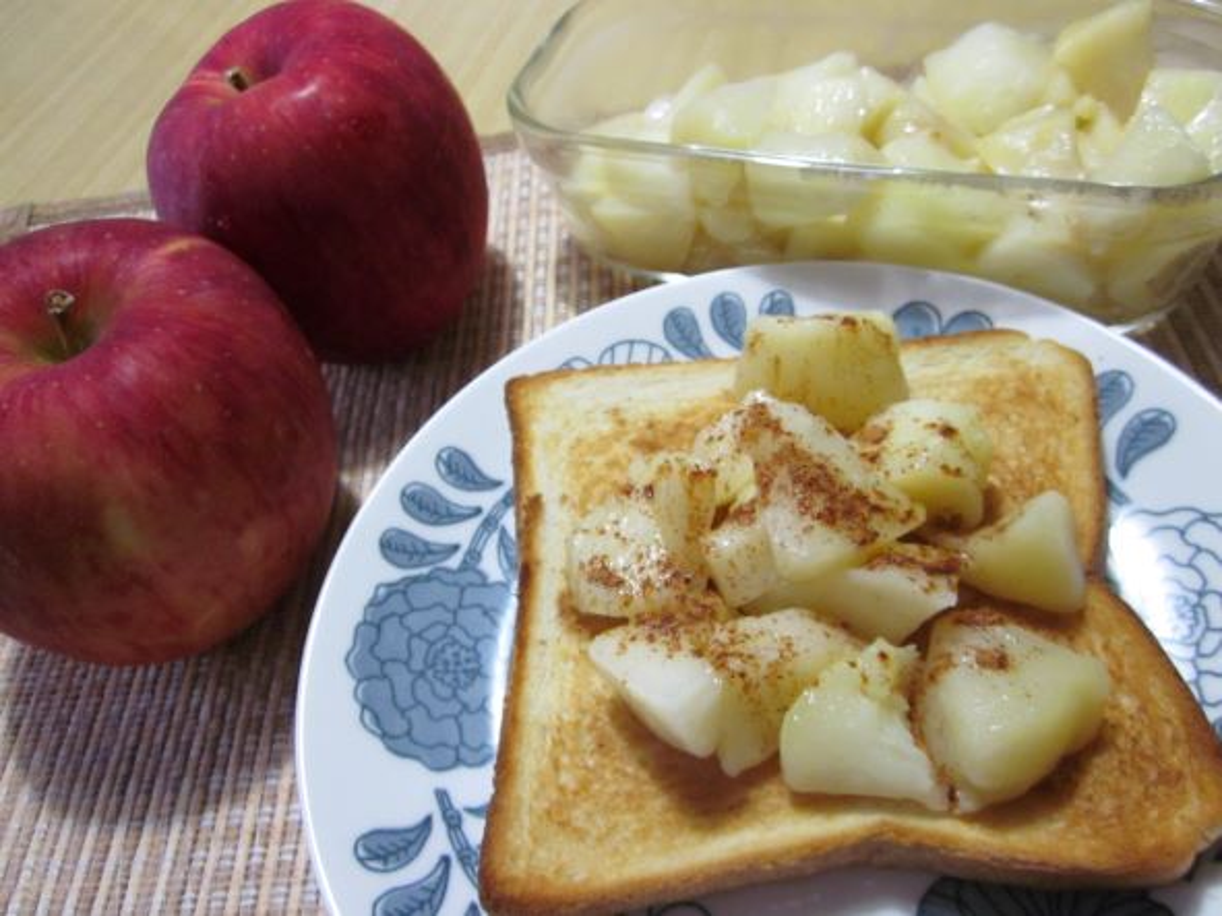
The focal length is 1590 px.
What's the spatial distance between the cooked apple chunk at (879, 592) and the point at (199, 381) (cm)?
The Euclidean distance from the cooked apple chunk at (879, 592) to the point at (199, 381) measures 13.3 cm.
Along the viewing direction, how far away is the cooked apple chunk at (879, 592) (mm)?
The camera sees the cooked apple chunk at (879, 592) at a depth of 277 mm.
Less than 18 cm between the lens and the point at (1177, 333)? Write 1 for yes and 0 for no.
0
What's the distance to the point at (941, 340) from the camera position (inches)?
Along the camera's viewing axis, the point at (941, 340) is 13.5 in out.
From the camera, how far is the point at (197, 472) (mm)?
In camera coordinates, the point at (197, 472) has a depth of 303 mm.
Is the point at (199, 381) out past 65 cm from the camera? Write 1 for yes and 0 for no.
0
